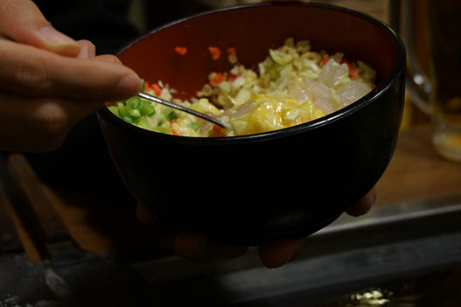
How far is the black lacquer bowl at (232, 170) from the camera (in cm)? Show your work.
Edges: (97, 118), (402, 118)
True size ~ 14.7 cm
Apparent size = 402 - 97 = 305 px
Focal length ~ 1210 px
Distance from the camera = focal length * true size / apparent size = 1210 * 14.7 / 305 = 58.3 cm
